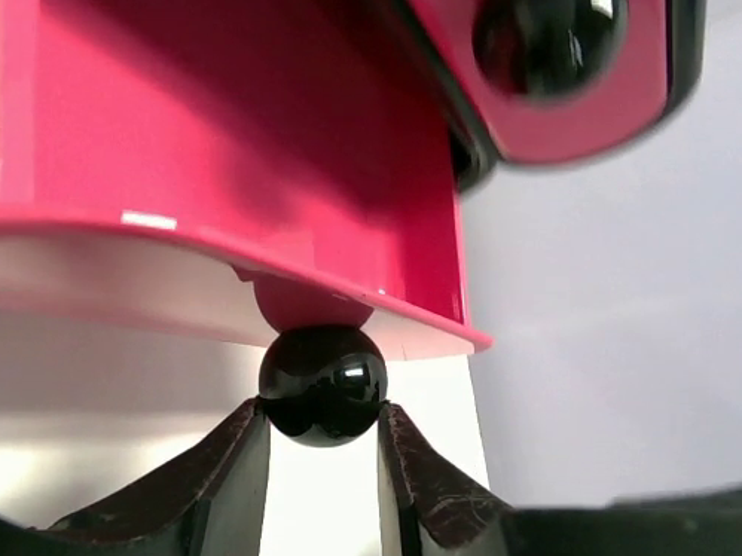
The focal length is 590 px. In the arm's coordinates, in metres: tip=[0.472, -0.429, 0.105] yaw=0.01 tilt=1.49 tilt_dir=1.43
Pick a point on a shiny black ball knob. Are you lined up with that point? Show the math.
Shiny black ball knob: at (323, 378)
Where the gripper would land if it went straight down: (100, 459)
Gap right in the picture ≈ -0.022 m, after correcting for the viewing angle (in raw pixels, the point is right of the landing spot)
Gap up in the picture ≈ -0.003 m
Picture right, in the arm's axes = (cos(yaw), sin(yaw)) = (cos(0.01), sin(0.01)) = (1.000, 0.010)
Picture up, in the arm's axes = (-sin(yaw), cos(yaw)) = (-0.010, 1.000)
Move = gap right * picture right + gap up * picture up = -0.022 * (1.000, 0.010) + (-0.003) * (-0.010, 1.000) = (-0.022, -0.003) m
New position = tip + move = (0.472, -0.429) + (-0.022, -0.003) = (0.450, -0.432) m
Length of the move = sqrt((-0.022)^2 + (-0.003)^2) = 0.022 m
Lined up (within 0.02 m)? 0.022 >= 0.02, so no
